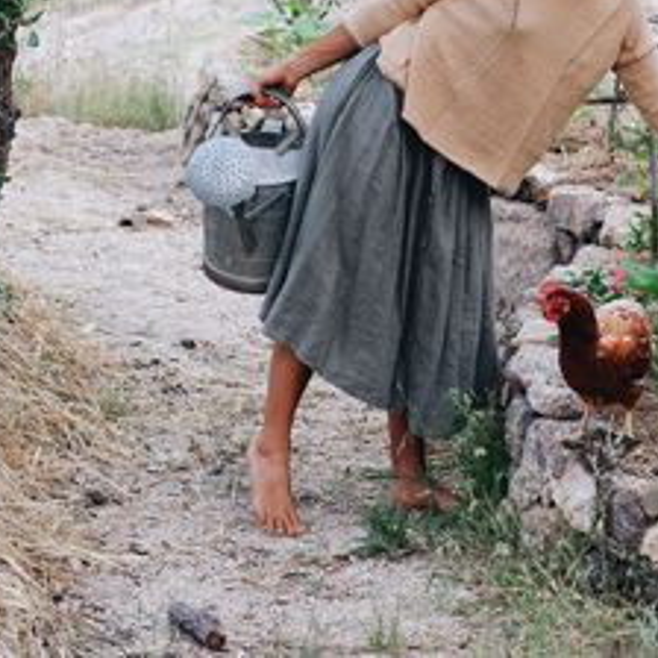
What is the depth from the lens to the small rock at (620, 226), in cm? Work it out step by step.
Edges: (626, 199), (614, 248)
Physical size across the view ~ 15.8 cm
Apparent size = sqrt((626 - 614)**2 + (248 - 199)**2) = 50 px
Focal length ~ 1980 px
Depth = focal length * physical size / apparent size = 1980 * 15.8 / 50 = 625.7 cm
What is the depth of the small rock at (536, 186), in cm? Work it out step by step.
Edges: (545, 166), (521, 203)
Physical size across the view ~ 15.9 cm
Apparent size = sqrt((545 - 521)**2 + (203 - 166)**2) = 44 px
Depth = focal length * physical size / apparent size = 1980 * 15.9 / 44 = 715.5 cm
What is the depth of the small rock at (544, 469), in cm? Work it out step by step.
Edges: (556, 420), (521, 511)
Physical size across the view ~ 23.6 cm
Apparent size = sqrt((556 - 521)**2 + (511 - 420)**2) = 97 px
Depth = focal length * physical size / apparent size = 1980 * 23.6 / 97 = 481.7 cm
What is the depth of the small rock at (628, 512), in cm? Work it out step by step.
Edges: (628, 475), (628, 550)
Physical size across the view ~ 16.9 cm
Apparent size = 550 - 475 = 75 px
Depth = focal length * physical size / apparent size = 1980 * 16.9 / 75 = 446.2 cm
